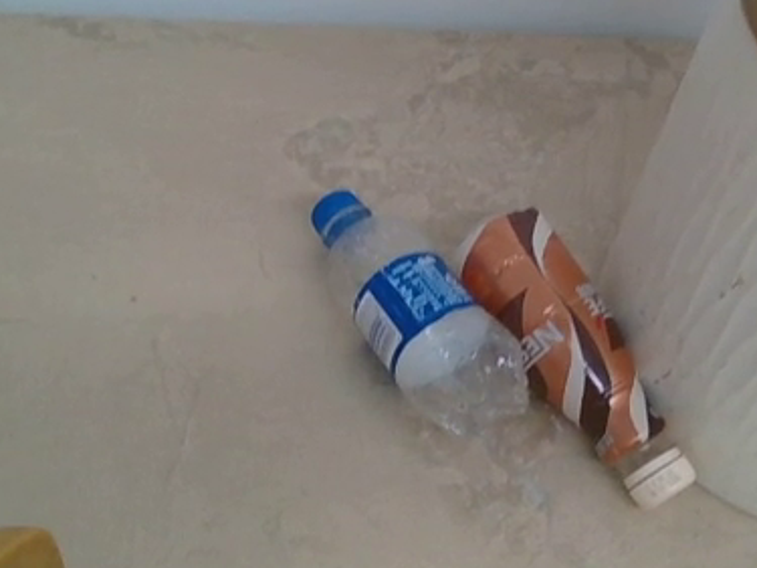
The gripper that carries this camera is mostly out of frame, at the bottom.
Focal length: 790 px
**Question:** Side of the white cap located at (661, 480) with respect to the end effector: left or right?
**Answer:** right

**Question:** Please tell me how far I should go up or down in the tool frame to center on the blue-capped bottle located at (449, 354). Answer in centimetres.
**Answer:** down by 13

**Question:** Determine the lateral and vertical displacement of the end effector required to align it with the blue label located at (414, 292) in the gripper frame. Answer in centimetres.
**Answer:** left by 2, then down by 10

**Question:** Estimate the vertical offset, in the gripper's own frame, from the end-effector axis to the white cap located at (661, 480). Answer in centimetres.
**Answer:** down by 18

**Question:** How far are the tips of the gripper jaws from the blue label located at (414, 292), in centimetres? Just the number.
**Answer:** 29

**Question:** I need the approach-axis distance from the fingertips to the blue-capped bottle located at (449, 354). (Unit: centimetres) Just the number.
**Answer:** 24

